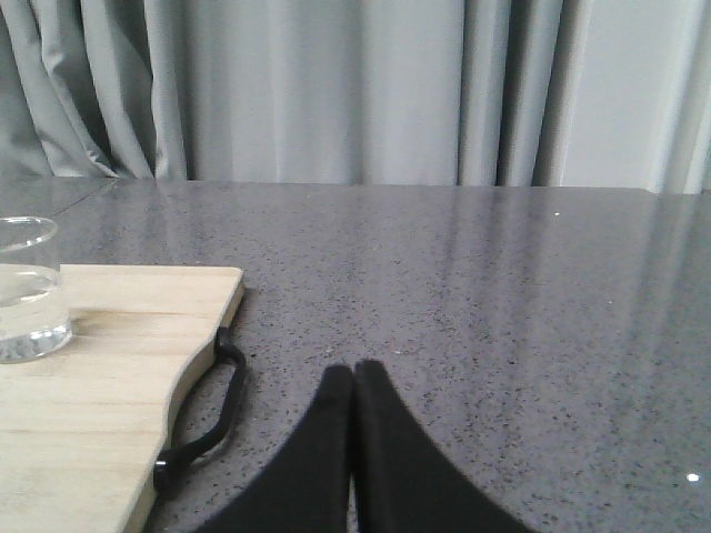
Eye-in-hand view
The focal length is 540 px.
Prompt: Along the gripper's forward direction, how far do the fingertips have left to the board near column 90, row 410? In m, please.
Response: About 0.100 m.

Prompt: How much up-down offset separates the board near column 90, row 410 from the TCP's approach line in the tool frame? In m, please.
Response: Target offset 0.074 m down.

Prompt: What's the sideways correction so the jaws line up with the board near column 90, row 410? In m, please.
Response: Best guess: 0.114 m to the left.

